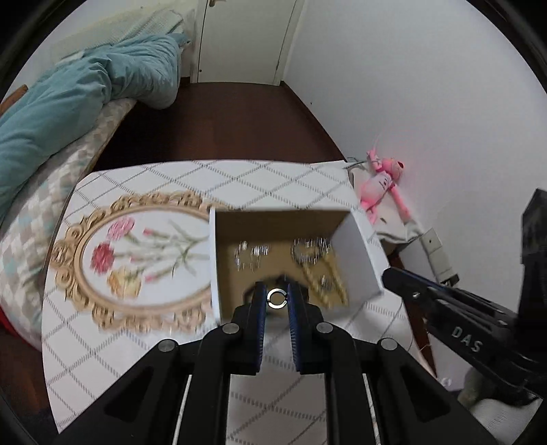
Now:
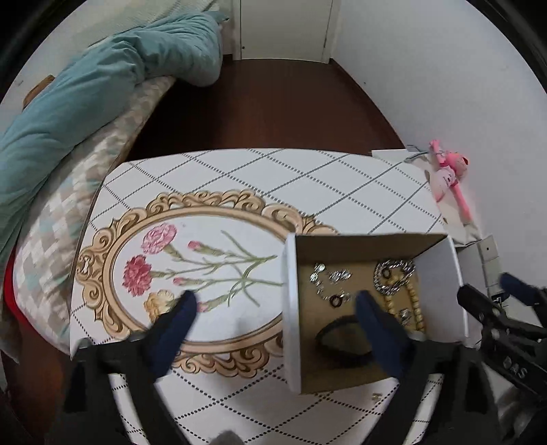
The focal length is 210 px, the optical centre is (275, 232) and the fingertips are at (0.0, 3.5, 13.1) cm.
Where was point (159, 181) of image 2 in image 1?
[121, 186]
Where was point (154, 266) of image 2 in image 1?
[115, 250]
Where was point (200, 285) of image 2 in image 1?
[152, 262]
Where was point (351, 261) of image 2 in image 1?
[271, 239]
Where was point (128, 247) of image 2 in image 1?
[95, 237]
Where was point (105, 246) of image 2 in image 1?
[76, 238]
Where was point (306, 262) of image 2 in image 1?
[231, 240]
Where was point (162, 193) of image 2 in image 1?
[124, 195]
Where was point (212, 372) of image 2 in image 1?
[160, 330]
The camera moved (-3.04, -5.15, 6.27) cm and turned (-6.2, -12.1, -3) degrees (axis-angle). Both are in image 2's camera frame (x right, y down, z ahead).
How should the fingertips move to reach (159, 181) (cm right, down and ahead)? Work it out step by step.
Same point in image 1: (121, 186)
Lens distortion: too large to triangulate
Depth ≈ 25.8 cm
Right of the camera ≈ -16.4 cm
Down from the camera ≈ -7.2 cm
From the fingertips = (right, down, depth) - fingertips = (-16.4, -7.2, 25.8) - (0.0, 3.5, 13.1) = (-16.4, -10.7, 12.7) cm
Would the fingertips close on that exact spot? no
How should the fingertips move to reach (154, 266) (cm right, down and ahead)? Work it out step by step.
Same point in image 1: (115, 250)
Lens distortion: noticeable, but triangulation still works here
Without the rotation = (115, 250) rotated by (6.2, 12.1, 3) degrees = (176, 220)
Disparity in y = 220 - 266 = -46 px
Pixels from centre = 220 - 232 = -12 px
Depth = (focal length × move down - pixels from centre × move ahead) / disparity = (210 × (-5.15) - (-12) × 6.27) / (-46) = (-1081.5 - (-75.24)) / (-46) = -1006.26 / (-46) = 21.9 cm
Right of the camera ≈ -14.5 cm
Down from the camera ≈ 4.0 cm
From the fingertips = (right, down, depth) - fingertips = (-14.5, 4.0, 21.9) - (0.0, 3.5, 13.1) = (-14.5, 0.5, 8.8) cm
Would the fingertips close on that exact spot? no
